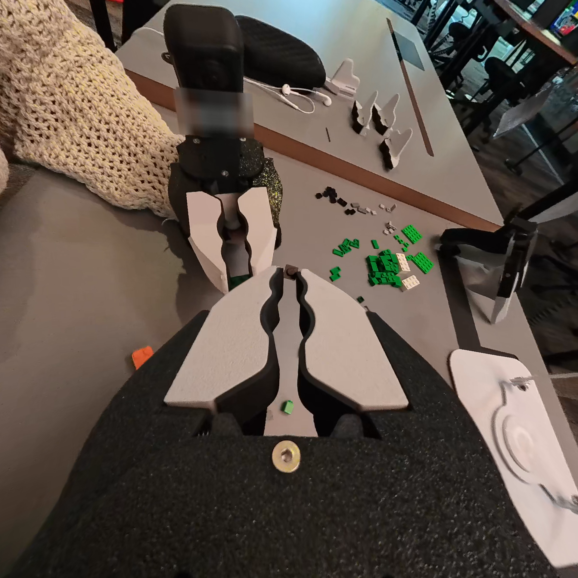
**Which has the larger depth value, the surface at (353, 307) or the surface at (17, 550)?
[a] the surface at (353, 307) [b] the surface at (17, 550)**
[b] the surface at (17, 550)

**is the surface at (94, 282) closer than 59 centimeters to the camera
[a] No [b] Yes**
[b] Yes

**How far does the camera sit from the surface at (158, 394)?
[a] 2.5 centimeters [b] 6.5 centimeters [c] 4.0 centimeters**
[b] 6.5 centimeters

